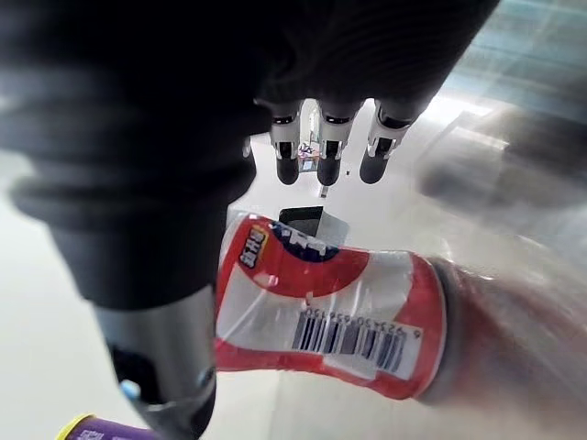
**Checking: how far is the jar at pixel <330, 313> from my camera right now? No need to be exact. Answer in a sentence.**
Seen from the camera, the jar at pixel <330, 313> lies at a depth of 12 cm.

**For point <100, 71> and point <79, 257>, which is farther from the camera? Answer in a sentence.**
Measured from the camera, the farther of point <100, 71> and point <79, 257> is point <79, 257>.

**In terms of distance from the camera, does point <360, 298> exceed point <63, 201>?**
yep

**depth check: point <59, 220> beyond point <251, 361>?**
nope

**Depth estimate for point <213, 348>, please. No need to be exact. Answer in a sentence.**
Measured from the camera, point <213, 348> is 8 cm away.

